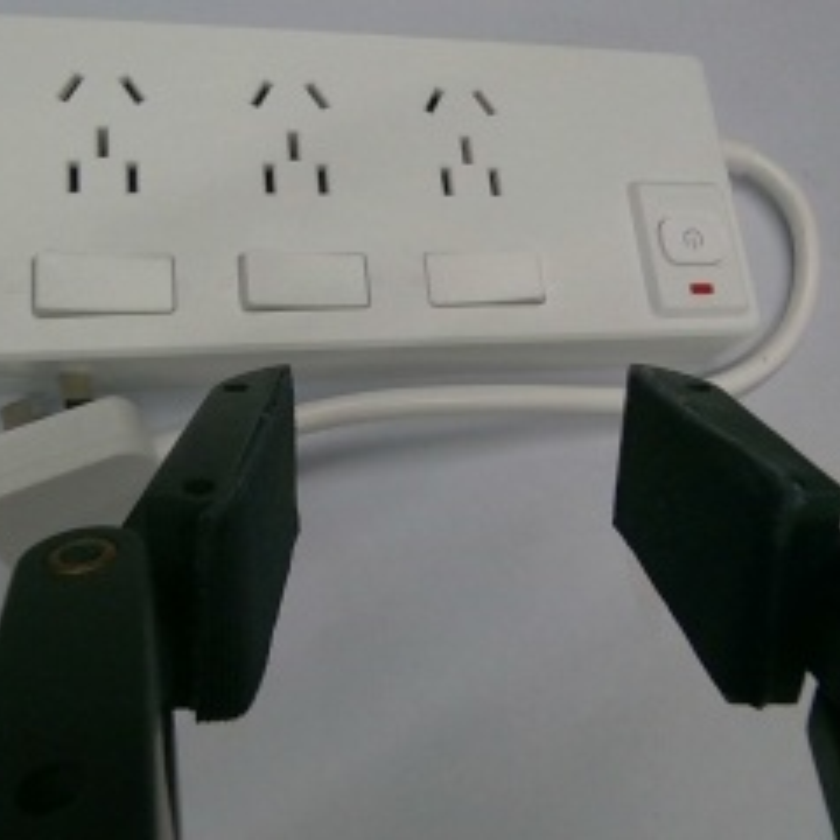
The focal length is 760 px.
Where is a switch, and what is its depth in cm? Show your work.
Pixel: (474, 278)
Opposite edges: (428, 280), (540, 280)
Size in pixels = 540 - 428 = 112 px
Physical size ≈ 2.8 cm
Distance from the camera = focal length · physical size / size in pixels = 760 · 2.8 / 112 = 19.0 cm
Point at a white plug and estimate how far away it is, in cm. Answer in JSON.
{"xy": [61, 470], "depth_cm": 14.3}
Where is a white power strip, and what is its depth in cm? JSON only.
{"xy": [183, 201], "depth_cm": 17.3}
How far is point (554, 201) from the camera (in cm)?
19.2
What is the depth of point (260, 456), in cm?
8.8
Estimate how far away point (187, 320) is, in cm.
16.7
